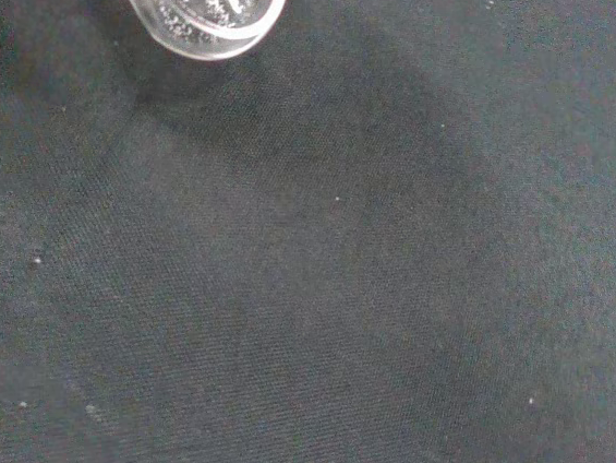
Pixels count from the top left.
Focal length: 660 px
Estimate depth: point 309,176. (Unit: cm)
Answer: 16.3 cm
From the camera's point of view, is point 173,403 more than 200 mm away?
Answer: no
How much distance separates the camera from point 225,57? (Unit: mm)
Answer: 163 mm
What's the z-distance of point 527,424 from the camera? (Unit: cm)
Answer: 16.1 cm
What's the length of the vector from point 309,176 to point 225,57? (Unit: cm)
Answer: 3.5 cm
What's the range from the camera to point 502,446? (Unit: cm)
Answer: 15.6 cm
